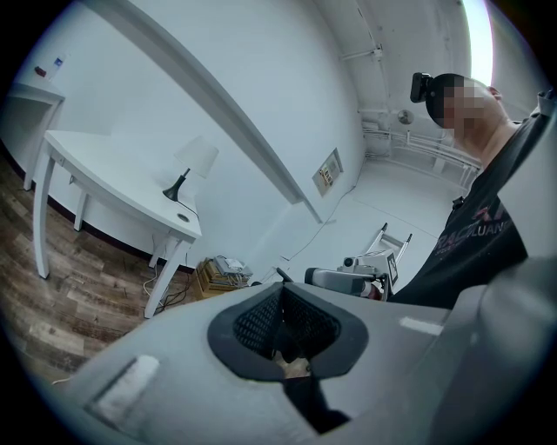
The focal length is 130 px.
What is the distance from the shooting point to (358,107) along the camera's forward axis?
1395mm

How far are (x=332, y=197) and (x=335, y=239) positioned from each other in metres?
0.623

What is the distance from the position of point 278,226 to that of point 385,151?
215.7cm

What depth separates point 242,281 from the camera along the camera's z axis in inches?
48.03

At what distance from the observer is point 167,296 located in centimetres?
73.9

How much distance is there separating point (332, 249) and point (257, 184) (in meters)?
1.356

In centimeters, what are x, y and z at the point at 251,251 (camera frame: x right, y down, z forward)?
(-35.5, 39.2, 152.6)

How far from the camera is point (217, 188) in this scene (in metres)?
1.012

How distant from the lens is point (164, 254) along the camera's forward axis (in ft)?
2.952

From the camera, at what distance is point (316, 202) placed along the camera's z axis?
5.492 ft

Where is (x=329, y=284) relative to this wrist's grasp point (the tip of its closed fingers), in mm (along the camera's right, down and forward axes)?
(53, 29, 39)

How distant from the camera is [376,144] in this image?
1735mm

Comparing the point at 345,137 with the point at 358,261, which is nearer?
the point at 358,261

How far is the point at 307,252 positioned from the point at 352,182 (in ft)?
4.593

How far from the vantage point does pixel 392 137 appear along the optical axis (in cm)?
143.7

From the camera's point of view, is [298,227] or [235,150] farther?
[298,227]

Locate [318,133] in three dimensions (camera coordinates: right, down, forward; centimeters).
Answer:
(39.1, -89.9, 121.0)

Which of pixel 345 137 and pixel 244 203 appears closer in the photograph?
pixel 244 203

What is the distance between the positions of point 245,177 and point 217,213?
409mm

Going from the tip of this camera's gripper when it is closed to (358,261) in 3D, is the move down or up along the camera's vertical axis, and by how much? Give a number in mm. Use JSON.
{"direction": "down", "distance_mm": 29}

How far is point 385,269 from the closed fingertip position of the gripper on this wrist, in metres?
0.172

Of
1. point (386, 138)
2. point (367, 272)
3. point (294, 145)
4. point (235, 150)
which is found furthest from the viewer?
point (386, 138)

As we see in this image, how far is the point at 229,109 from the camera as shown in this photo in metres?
0.796

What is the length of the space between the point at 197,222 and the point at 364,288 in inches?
27.41

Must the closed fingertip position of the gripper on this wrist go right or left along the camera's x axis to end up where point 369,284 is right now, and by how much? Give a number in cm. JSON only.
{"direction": "right", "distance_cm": 12.8}

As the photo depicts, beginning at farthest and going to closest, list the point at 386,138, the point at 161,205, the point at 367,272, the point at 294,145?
the point at 386,138 > the point at 294,145 > the point at 161,205 > the point at 367,272

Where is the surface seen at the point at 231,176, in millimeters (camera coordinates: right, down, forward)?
(-413, -358, 1049)
